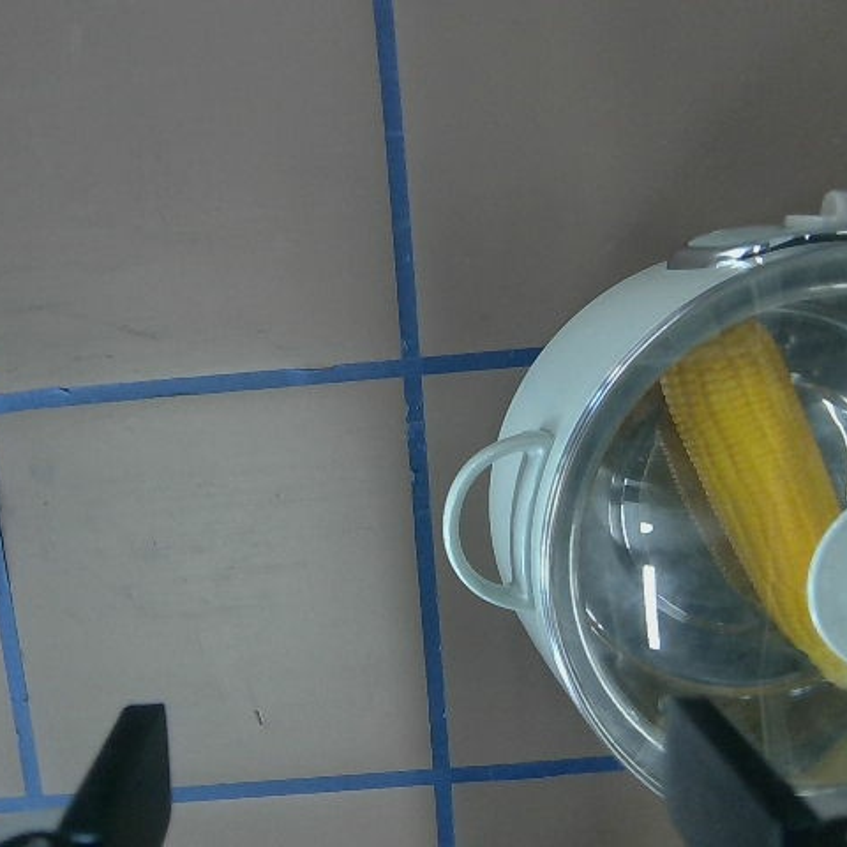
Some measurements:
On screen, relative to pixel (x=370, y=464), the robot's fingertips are lower.
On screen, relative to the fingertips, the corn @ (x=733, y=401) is higher.
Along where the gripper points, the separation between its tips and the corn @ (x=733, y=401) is 0.193 meters.
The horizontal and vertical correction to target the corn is 0.152 meters to the right and 0.048 meters up.
